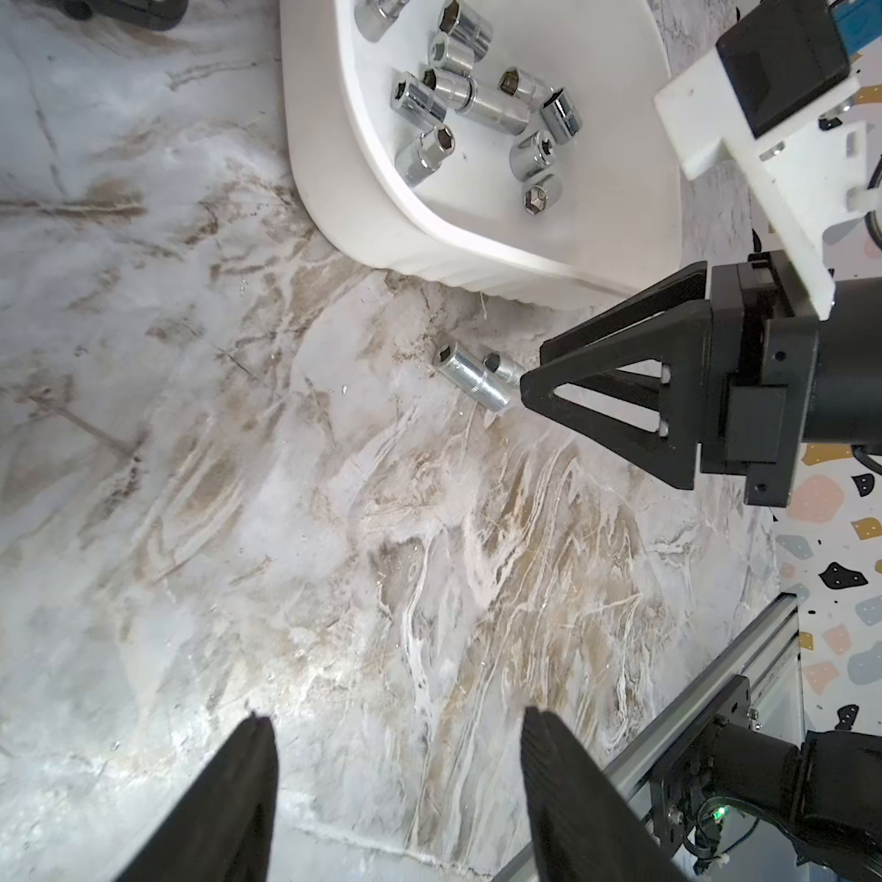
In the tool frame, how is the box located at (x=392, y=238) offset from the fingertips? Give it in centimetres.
Using the gripper's own axes, the move from the fingertips to the box located at (x=392, y=238) is 0.4 cm to the left, 7.3 cm up and 14.5 cm forward.
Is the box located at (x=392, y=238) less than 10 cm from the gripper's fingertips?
No.
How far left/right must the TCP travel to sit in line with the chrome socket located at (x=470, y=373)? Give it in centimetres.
Roughly 3.6 cm to the right.
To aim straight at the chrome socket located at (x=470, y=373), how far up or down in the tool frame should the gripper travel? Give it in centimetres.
Go 0.8 cm up.
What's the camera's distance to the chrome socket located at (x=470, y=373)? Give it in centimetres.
The camera is 25.8 cm from the chrome socket located at (x=470, y=373).
